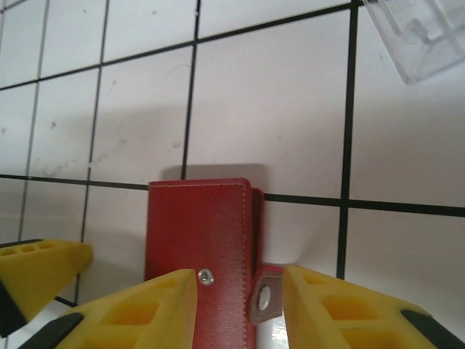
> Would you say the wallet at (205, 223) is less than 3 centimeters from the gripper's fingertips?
No
